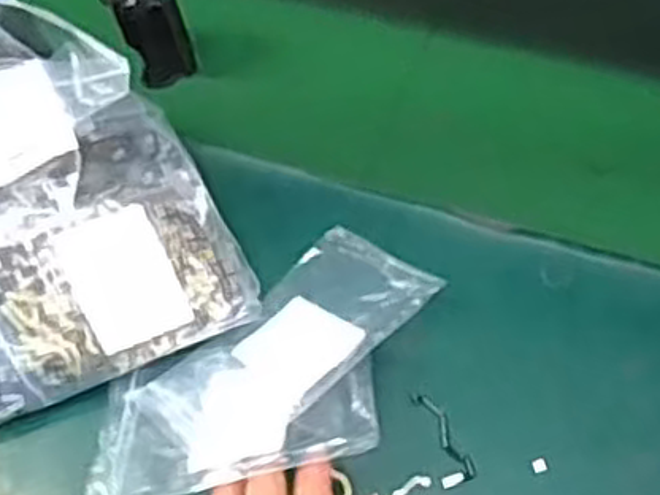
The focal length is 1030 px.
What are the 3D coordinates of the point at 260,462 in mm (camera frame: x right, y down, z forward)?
(-33, 106, 515)

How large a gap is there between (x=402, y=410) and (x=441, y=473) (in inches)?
1.66

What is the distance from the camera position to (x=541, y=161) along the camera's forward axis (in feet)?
2.021

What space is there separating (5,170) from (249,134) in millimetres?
167

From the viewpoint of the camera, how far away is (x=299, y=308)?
1.924ft

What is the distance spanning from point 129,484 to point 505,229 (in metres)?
0.247

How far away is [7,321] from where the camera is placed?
0.564m

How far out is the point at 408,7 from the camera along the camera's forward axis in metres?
0.835

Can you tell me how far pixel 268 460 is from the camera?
515mm

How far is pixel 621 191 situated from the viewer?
1.940 feet

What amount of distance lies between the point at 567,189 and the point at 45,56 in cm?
29.4

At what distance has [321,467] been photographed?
1.674 feet

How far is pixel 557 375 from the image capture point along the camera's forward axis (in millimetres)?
540

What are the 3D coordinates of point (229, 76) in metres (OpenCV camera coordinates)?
(-0.064, -0.112, 0.703)

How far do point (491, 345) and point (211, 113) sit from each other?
0.818ft

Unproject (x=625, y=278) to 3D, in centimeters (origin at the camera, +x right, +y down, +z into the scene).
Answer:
(16.4, 1.7, 55.7)

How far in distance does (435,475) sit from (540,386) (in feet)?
0.241

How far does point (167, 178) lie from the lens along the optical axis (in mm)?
612
